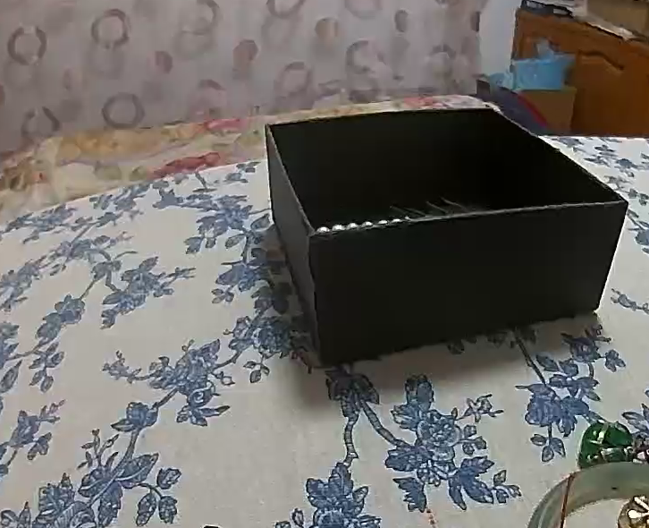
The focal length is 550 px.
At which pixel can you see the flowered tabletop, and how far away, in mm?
(301,464), 169 mm

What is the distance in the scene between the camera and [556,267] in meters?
0.204

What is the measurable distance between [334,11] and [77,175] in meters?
1.239

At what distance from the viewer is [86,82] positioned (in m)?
1.862

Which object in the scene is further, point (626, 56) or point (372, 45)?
point (372, 45)

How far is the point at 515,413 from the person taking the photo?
0.587 feet

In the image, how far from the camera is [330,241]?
0.177 meters

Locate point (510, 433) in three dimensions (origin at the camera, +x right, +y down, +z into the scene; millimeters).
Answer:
(62, 57, 172)

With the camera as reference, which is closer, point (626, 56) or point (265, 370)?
point (265, 370)

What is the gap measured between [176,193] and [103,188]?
880 millimetres

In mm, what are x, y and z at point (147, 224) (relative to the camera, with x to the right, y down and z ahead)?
(-109, -27, 326)

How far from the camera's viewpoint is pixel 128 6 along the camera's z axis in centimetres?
176.9

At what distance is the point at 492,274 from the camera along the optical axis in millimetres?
199

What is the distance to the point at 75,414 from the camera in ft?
0.642

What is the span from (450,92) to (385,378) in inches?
86.67

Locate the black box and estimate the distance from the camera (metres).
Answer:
[444,231], 0.184 metres

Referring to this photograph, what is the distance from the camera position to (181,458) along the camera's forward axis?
0.572ft

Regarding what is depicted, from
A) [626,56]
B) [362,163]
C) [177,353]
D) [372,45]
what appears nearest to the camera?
[177,353]

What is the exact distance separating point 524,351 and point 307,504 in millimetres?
108
